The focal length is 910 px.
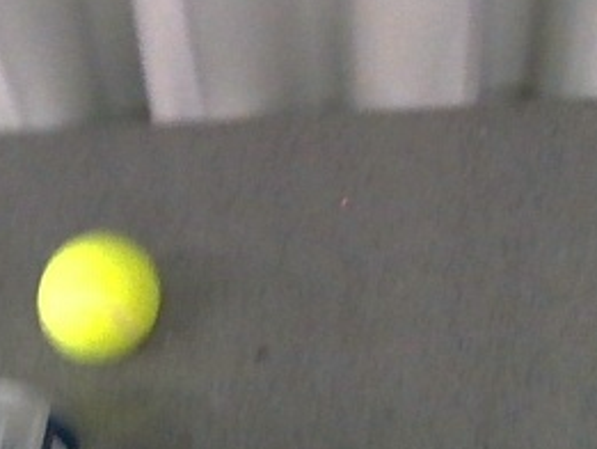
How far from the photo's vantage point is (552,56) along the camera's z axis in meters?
0.68

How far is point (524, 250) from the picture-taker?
0.59 metres

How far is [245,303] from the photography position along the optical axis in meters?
0.57

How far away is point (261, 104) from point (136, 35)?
10.6 centimetres

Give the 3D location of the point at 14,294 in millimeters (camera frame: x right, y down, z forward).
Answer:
(-184, 45, 590)

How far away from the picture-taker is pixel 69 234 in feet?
2.07

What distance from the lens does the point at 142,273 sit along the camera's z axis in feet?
1.70

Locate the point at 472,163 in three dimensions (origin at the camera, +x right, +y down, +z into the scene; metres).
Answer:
(0.123, -0.044, 0.659)

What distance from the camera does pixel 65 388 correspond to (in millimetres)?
531

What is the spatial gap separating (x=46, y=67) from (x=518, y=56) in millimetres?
346

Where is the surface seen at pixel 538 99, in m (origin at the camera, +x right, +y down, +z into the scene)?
(0.185, -0.097, 0.707)

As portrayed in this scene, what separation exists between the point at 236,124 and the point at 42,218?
6.49 inches

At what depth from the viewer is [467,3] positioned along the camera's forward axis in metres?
0.61

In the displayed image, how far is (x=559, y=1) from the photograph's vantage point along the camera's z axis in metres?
0.65

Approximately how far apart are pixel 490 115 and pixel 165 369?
0.32 m

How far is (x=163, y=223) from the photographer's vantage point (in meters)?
0.64

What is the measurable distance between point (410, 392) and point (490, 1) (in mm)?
278
